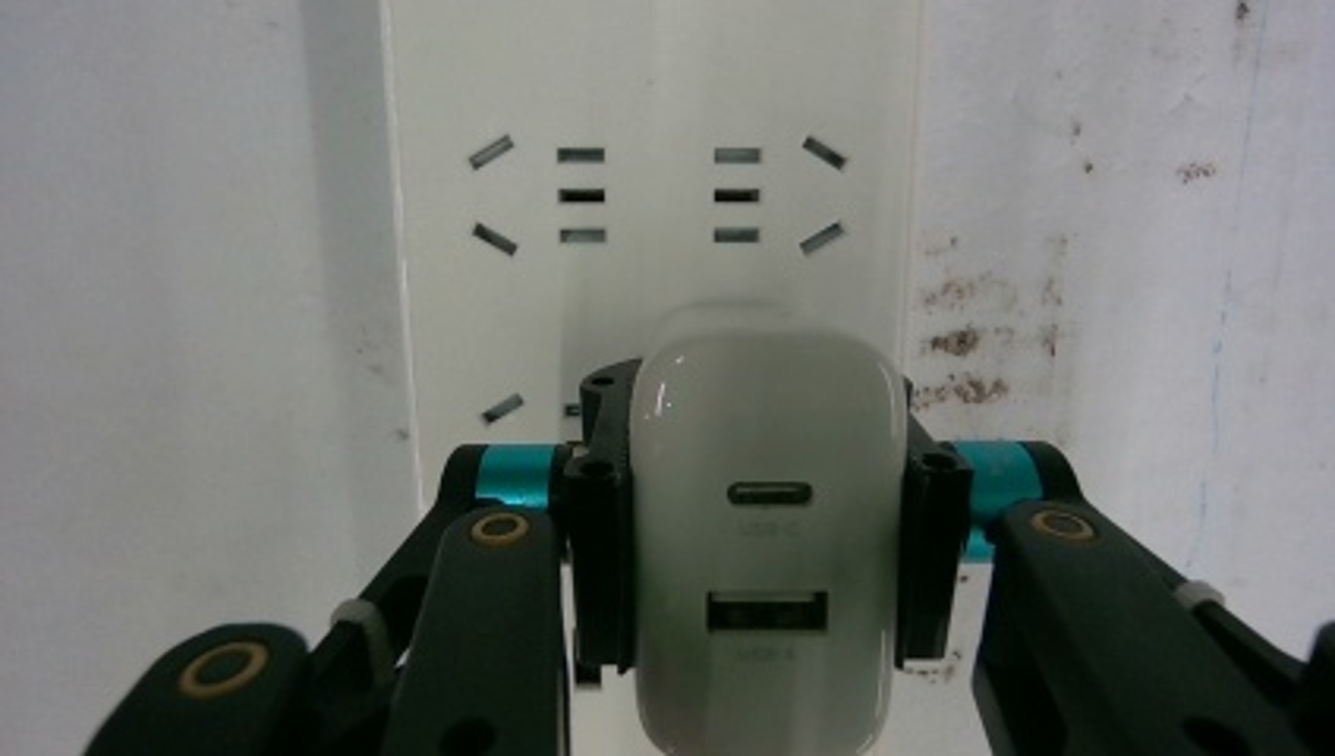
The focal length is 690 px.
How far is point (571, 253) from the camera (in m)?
0.112
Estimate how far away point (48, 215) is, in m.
0.135
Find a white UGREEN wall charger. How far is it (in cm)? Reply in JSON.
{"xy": [766, 411], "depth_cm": 7.7}
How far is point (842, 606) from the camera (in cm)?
8.0
